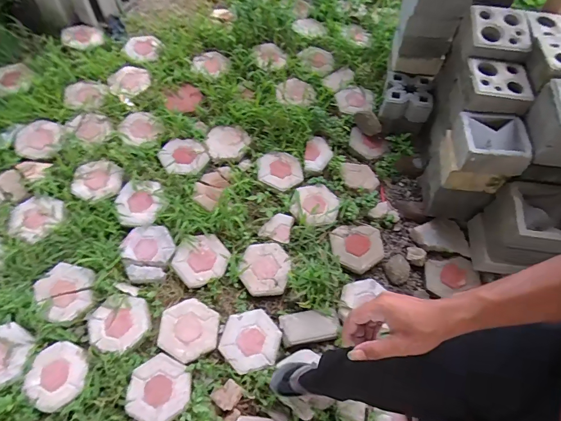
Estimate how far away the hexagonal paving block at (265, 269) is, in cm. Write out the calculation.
Opposite edges: (265, 243), (265, 296)
Physical span ≈ 20.8 cm
Apparent span = 296 - 243 = 53 px
Focal length ≈ 360 px
Distance = focal length * physical span / apparent span = 360 * 20.8 / 53 = 141.3 cm
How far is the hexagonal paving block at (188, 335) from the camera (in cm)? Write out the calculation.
Opposite edges: (187, 299), (187, 363)
Physical span ≈ 22.9 cm
Apparent span = 363 - 299 = 64 px
Distance = focal length * physical span / apparent span = 360 * 22.9 / 64 = 128.8 cm
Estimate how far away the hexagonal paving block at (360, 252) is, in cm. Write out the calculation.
Opposite edges: (331, 249), (384, 249)
Physical span ≈ 21.3 cm
Apparent span = 384 - 331 = 53 px
Distance = focal length * physical span / apparent span = 360 * 21.3 / 53 = 144.7 cm
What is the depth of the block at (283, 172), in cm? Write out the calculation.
Opposite edges: (257, 174), (303, 174)
Physical span ≈ 20.0 cm
Apparent span = 303 - 257 = 46 px
Distance = focal length * physical span / apparent span = 360 * 20.0 / 46 = 156.5 cm
